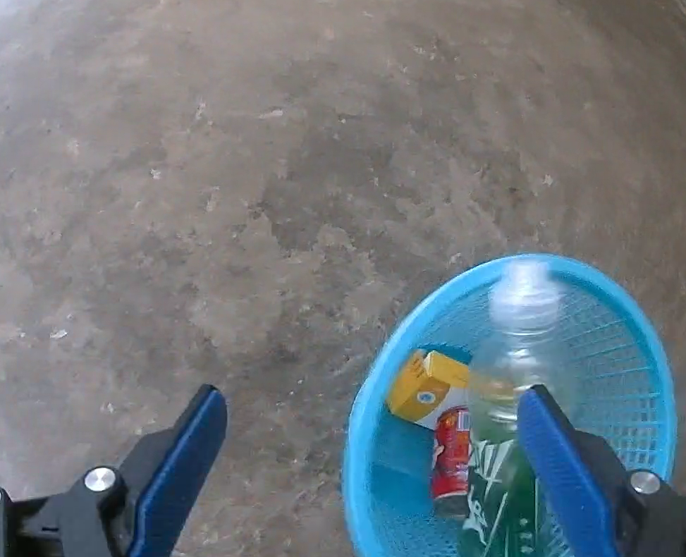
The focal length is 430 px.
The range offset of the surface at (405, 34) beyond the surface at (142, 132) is 9.8 centimeters.
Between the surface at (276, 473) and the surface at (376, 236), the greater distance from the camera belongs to the surface at (376, 236).
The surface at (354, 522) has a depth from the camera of 20.3 centimeters.
